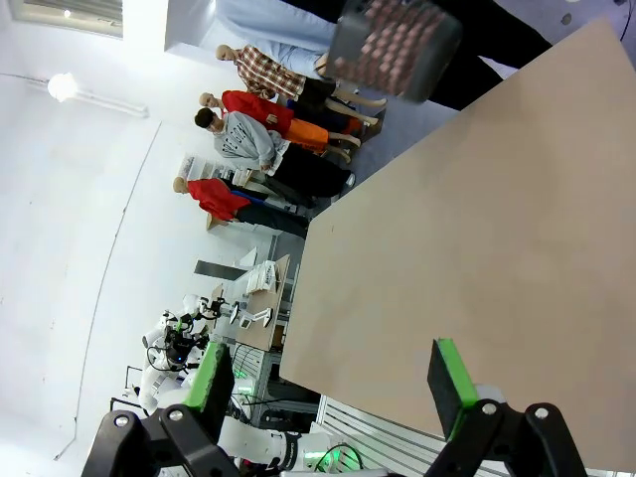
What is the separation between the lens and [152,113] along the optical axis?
4711 millimetres

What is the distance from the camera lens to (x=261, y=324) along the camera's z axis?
2260 millimetres

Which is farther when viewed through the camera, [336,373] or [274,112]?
[274,112]

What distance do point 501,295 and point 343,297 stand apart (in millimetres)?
506

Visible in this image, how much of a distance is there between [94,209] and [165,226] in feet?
3.497

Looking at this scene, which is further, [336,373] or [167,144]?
[167,144]

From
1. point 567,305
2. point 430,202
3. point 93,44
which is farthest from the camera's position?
point 93,44

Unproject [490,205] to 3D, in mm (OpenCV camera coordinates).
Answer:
(266, -63, 520)

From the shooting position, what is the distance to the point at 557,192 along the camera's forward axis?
1.313 ft

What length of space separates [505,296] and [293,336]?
2.777ft

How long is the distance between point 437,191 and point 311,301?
588 mm

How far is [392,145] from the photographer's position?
2.933 metres

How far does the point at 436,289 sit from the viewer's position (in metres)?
0.591

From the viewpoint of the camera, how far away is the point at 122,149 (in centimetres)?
456.6

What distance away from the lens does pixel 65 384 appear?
367.7cm

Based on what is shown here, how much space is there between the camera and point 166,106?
4.568m

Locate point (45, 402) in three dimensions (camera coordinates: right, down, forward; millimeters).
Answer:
(-3696, 2121, 3480)

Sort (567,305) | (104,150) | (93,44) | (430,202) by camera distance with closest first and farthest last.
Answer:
(567,305)
(430,202)
(93,44)
(104,150)

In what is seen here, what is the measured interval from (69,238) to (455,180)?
5017 mm

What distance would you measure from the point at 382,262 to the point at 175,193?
4.658 meters

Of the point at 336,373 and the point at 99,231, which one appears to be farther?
the point at 99,231

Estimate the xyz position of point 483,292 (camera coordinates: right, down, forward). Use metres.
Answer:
(0.238, 0.069, 0.487)

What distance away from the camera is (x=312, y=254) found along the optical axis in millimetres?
1250
